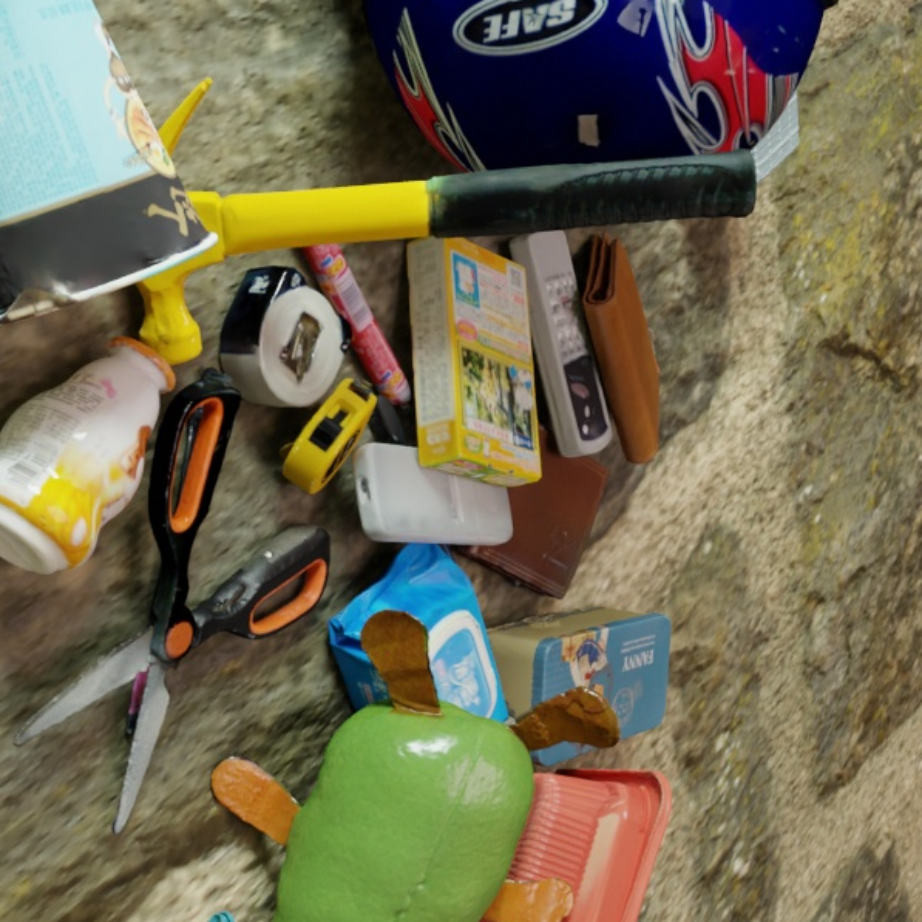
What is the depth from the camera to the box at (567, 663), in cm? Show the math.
Edges: (490, 647), (671, 647)
Actual size parallel to the image plane ≈ 12.6 cm
Apparent size = 671 - 490 = 181 px
Focal length ≈ 1420 px
Distance from the camera = focal length * actual size / apparent size = 1420 * 12.6 / 181 = 98.9 cm
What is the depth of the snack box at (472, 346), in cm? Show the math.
Edges: (466, 240), (480, 481)
Actual size parallel to the image plane ≈ 14.4 cm
Apparent size = sqrt((480 - 466)^2 + (481 - 240)^2) = 241 px
Distance from the camera = focal length * actual size / apparent size = 1420 * 14.4 / 241 = 84.8 cm
